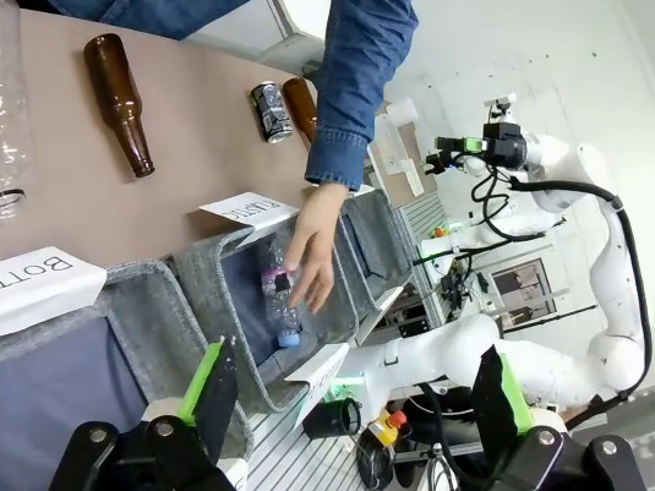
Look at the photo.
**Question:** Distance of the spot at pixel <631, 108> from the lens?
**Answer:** 3.251m

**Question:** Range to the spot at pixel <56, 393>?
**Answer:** 0.355m

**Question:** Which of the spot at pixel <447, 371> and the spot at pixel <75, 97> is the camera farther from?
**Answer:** the spot at pixel <447, 371>

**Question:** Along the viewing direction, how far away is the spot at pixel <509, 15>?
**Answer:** 3.462m

